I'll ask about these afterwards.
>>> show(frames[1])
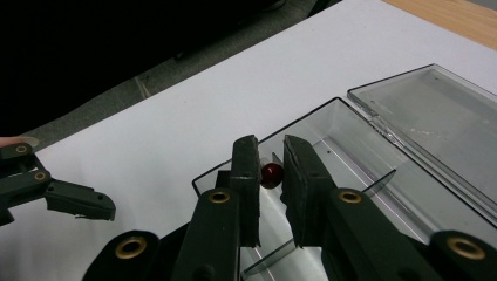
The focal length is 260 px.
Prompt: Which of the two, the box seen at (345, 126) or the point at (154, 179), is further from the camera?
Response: The point at (154, 179)

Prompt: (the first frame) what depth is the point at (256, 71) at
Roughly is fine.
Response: 29 cm

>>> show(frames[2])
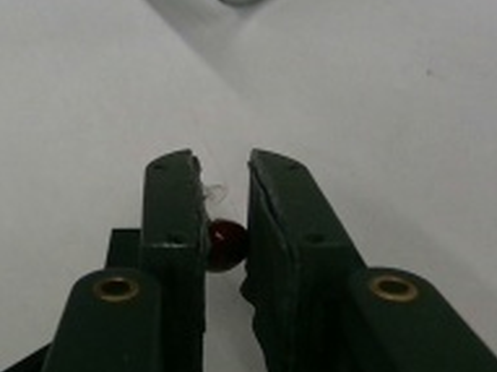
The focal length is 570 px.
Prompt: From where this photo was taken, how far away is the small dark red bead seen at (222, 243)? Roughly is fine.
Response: 9 cm

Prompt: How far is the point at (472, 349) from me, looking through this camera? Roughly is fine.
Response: 6 cm

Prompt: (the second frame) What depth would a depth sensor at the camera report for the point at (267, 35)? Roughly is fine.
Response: 15 cm

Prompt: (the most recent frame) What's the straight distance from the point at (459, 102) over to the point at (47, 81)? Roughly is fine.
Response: 11 cm

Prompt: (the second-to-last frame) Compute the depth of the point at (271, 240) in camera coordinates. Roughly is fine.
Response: 18 cm

